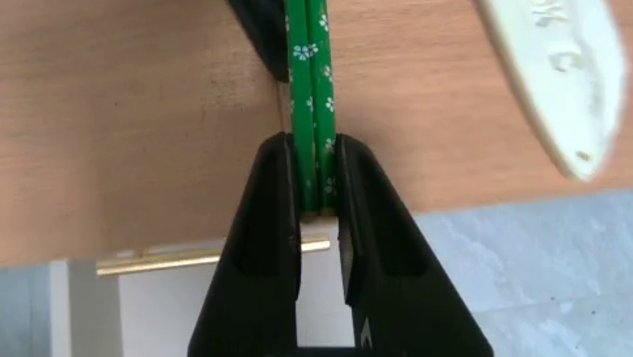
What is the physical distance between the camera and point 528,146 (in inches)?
7.03

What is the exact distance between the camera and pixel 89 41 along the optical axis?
167 millimetres

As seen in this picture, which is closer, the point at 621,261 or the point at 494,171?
the point at 494,171

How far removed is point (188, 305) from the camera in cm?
50.4

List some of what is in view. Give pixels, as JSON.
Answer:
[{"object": "white paddle", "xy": [545, 30]}, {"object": "chopsticks", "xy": [308, 42]}]

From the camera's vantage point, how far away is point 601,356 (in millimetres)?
946

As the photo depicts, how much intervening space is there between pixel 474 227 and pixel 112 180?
87.5cm

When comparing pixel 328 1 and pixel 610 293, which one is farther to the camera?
pixel 610 293

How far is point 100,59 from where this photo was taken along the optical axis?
0.544 ft

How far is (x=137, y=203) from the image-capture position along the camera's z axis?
0.157 m

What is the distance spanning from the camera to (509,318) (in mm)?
928

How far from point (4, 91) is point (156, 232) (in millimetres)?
85

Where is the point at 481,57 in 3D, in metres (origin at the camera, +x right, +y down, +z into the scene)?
(0.069, -0.051, 0.183)

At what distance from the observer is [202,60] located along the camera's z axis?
17.1cm

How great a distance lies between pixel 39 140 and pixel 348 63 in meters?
0.125

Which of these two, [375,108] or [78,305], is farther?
[78,305]

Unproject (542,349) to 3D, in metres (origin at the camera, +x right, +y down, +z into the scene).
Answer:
(0.465, 0.354, 0.934)

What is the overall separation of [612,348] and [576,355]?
7.9cm
